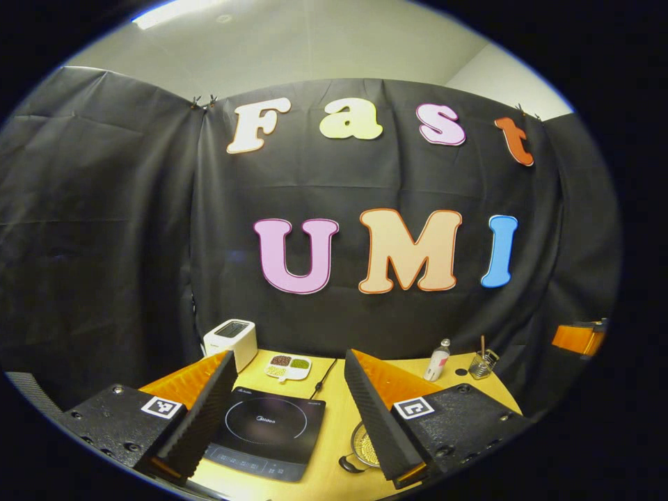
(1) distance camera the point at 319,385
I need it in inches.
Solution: It's roughly 22in from the lens.
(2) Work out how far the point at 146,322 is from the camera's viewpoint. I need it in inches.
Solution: I'd say 22in.
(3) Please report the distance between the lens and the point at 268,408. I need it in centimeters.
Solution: Approximately 40cm.
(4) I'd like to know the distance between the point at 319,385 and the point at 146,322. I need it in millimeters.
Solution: I'd say 663mm.
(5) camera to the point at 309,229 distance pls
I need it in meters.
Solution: Close to 0.71m.
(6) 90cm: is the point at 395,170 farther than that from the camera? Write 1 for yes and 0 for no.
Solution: 0
